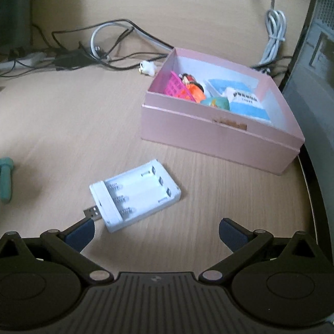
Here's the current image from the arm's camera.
Which one is deeper in the image, the bench at (76, 123) or the white battery charger at (134, 194)? -> the bench
Determine the distance from the pink box at (218, 136) to the pink basket at (175, 87). -> 8.5 centimeters
camera to the blue packet at (246, 105) distance pls -> 25.7 centimeters
